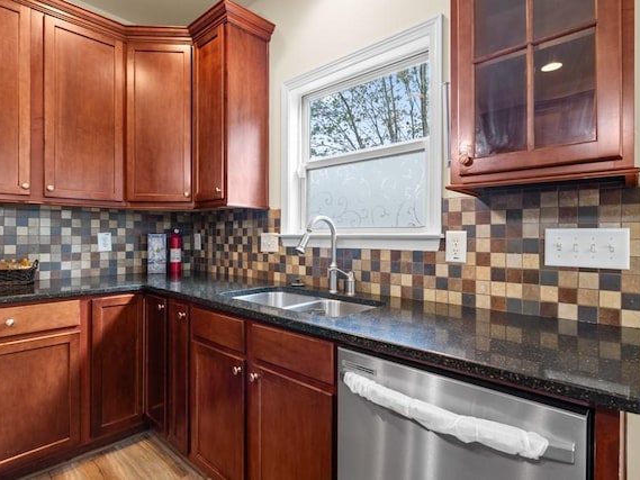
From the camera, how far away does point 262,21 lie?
7.21 feet

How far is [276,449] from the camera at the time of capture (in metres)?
1.34

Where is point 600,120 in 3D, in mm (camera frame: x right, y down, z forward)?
(696, -296, 936)

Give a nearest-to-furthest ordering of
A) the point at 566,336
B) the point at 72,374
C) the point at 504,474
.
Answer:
1. the point at 504,474
2. the point at 566,336
3. the point at 72,374

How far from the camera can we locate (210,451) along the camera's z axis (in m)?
1.66

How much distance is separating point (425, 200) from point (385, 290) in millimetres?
443

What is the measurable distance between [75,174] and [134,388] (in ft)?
4.10

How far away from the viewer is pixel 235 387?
4.96 feet

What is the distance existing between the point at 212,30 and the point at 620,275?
2249 millimetres

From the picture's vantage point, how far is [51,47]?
79.8 inches

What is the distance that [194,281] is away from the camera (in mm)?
2269

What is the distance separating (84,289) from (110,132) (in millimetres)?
955

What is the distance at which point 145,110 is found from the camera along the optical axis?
2315 mm

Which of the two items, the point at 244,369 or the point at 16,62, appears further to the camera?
the point at 16,62

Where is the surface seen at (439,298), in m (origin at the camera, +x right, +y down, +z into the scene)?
(0.48, 0.24, 1.52)

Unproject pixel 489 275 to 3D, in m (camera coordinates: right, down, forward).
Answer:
(0.63, 0.13, 1.40)

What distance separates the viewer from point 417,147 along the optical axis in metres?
1.72

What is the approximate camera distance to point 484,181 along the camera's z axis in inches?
44.8

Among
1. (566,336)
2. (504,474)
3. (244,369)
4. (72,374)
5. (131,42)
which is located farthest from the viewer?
(131,42)

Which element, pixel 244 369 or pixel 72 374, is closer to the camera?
pixel 244 369

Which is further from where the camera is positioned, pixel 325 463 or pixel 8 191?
pixel 8 191

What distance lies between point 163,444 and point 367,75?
89.6 inches

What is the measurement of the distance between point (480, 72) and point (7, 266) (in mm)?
2441
